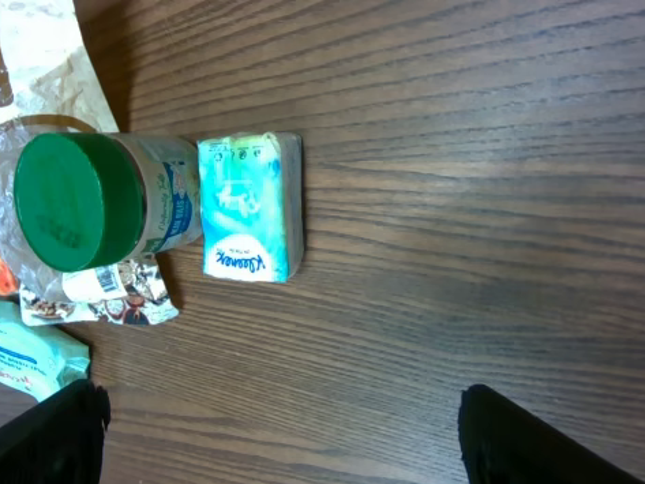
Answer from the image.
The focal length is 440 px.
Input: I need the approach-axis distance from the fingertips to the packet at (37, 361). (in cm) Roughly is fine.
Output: around 21 cm
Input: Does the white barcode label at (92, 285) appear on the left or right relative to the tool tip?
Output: left
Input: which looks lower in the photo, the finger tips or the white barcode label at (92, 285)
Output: the finger tips
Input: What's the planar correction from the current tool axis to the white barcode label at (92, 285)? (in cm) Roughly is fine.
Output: 13 cm left; 7 cm down
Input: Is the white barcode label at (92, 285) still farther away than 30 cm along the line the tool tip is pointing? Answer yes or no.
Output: no
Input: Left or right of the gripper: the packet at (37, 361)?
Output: left
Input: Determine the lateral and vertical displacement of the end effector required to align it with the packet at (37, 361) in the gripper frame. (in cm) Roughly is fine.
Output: 20 cm left; 16 cm down
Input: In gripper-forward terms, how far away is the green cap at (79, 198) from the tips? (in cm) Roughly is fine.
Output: around 11 cm
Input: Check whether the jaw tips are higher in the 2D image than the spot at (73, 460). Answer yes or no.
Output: yes
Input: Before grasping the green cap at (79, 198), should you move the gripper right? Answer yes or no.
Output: no
